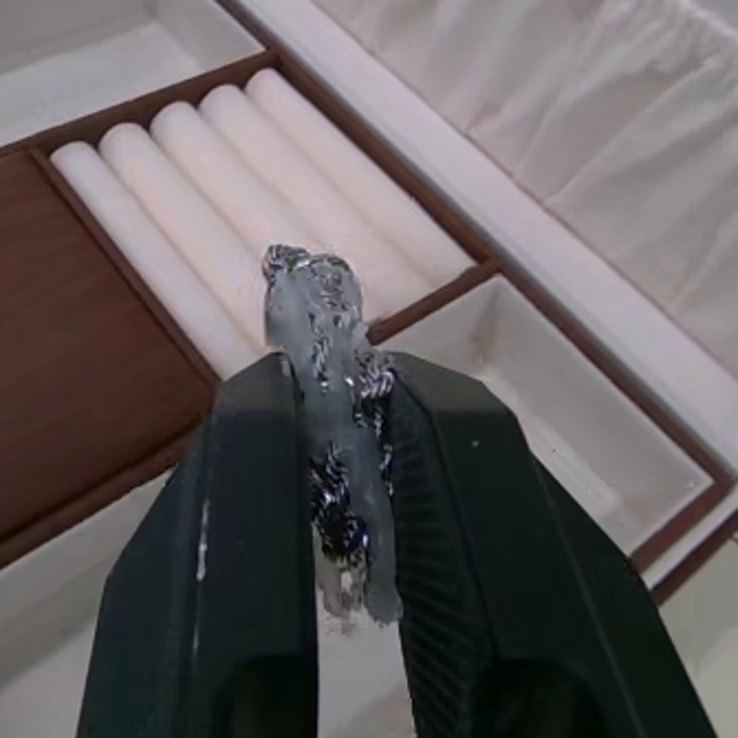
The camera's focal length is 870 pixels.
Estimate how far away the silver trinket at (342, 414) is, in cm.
9.8
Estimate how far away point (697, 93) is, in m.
0.182
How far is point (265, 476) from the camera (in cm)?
7.1
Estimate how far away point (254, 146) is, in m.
0.212
